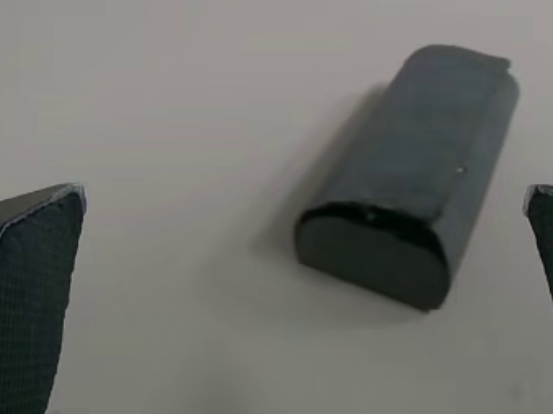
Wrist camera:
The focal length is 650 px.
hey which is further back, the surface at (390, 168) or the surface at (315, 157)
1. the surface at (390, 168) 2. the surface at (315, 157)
2

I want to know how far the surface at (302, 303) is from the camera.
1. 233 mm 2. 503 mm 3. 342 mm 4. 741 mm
1

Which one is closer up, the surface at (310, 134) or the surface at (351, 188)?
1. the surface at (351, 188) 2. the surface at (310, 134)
1

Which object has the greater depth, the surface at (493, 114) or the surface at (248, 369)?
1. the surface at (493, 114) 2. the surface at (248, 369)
1

